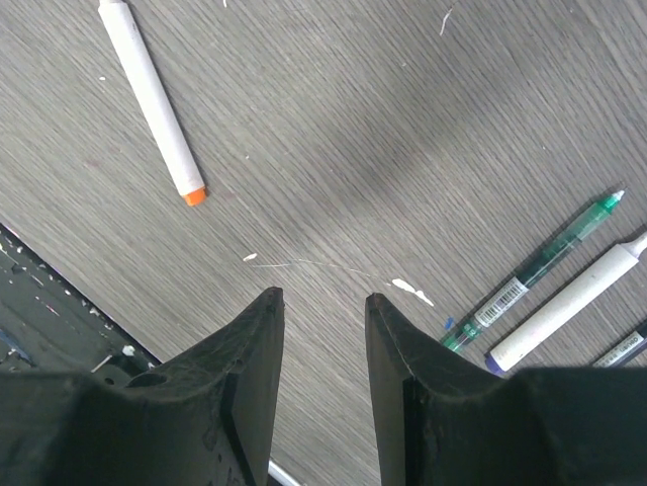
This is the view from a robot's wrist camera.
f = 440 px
Q1. dist point column 133, row 462 to point column 575, row 114, in centimetres? Reply in plain English.
A1. The estimated distance from point column 575, row 114 to point column 133, row 462 is 21.3 centimeters.

Q2. In this picture, how far from the camera is point column 133, row 462, in centimetres? Reply in plain English.
A2. Point column 133, row 462 appears at a camera distance of 4.4 centimeters.

Q3. is the camera less than 30 centimeters away from point column 575, row 114
A3. yes

Q4. Give the depth of point column 224, row 210 relative to the camera. Use centimetres. Reply in plain English.
A4. Seen from the camera, point column 224, row 210 lies at a depth of 22.8 centimeters.

